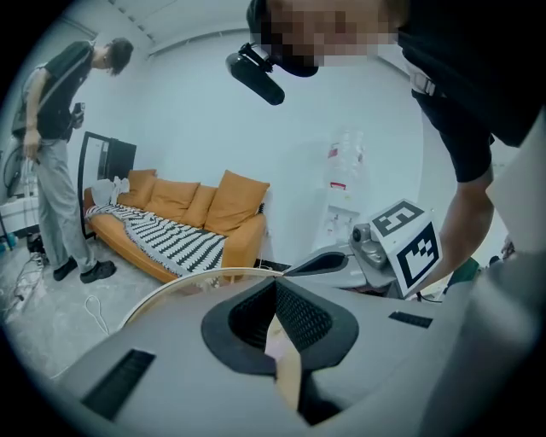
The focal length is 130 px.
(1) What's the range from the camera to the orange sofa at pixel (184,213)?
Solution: Roughly 37.0 inches from the viewpoint.
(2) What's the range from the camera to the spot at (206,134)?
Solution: Roughly 42.8 inches from the viewpoint.
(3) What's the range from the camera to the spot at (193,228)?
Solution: Roughly 35.2 inches from the viewpoint.
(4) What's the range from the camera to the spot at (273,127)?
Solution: Roughly 41.8 inches from the viewpoint.
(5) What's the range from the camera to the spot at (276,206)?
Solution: Roughly 47.0 inches from the viewpoint.
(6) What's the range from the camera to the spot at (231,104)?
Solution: Roughly 40.3 inches from the viewpoint.
